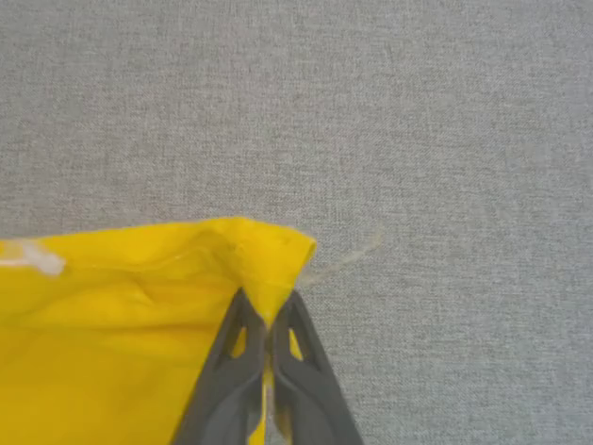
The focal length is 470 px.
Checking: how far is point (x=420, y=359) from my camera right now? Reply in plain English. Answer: Close to 167 mm.
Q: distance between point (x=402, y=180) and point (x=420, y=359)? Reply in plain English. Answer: Estimated: 68 mm.
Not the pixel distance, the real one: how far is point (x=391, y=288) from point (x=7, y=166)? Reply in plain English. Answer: Close to 154 mm.
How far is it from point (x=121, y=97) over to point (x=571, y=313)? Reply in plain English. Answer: They're about 194 mm apart.
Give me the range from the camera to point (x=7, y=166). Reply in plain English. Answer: It's 172 mm away.
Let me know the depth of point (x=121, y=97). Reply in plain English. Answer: Depth: 188 mm.
